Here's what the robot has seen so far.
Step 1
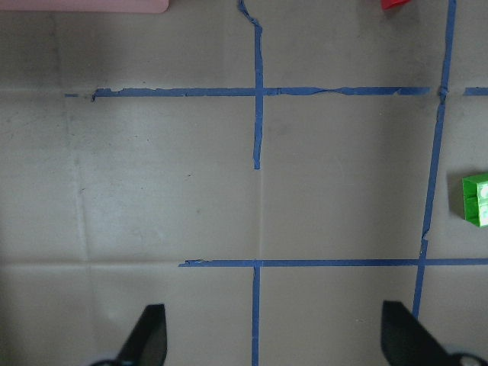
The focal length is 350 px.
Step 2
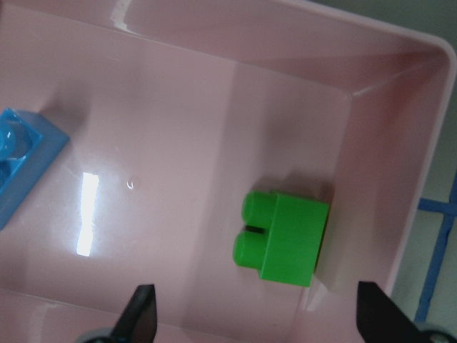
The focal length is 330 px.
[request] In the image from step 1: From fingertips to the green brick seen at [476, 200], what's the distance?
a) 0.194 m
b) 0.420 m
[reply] b
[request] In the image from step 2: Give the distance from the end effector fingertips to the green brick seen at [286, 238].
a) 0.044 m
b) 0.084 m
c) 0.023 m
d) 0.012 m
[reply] b
